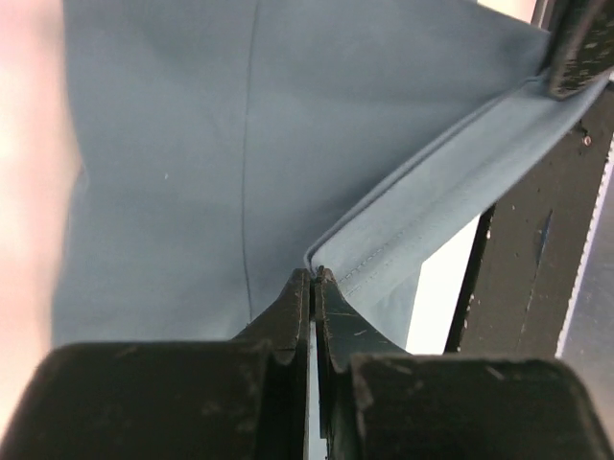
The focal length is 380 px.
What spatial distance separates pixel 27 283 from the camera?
19.8 centimetres

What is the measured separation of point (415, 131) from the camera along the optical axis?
217 millimetres

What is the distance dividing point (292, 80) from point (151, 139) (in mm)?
90

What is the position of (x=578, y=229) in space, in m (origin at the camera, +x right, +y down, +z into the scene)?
(0.251, -0.001, 0.348)

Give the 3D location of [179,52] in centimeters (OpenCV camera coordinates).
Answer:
(-7.5, -10.2, 21.2)

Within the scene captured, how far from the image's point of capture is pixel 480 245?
1.020ft

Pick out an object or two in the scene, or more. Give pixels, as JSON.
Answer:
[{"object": "shirt", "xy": [403, 220]}]

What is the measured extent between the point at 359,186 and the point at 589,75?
12.2 cm

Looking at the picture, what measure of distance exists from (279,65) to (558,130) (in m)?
0.154

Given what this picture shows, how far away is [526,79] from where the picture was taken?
0.187 metres

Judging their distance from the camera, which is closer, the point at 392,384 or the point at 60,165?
the point at 392,384

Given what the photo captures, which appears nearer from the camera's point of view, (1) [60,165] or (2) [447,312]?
(1) [60,165]

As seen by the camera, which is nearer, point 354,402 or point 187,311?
point 354,402

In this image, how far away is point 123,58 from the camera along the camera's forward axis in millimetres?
202

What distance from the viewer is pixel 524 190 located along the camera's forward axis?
0.317m

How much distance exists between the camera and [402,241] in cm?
16.7

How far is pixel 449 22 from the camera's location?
0.644 ft

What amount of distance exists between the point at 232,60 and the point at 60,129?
3.97 inches
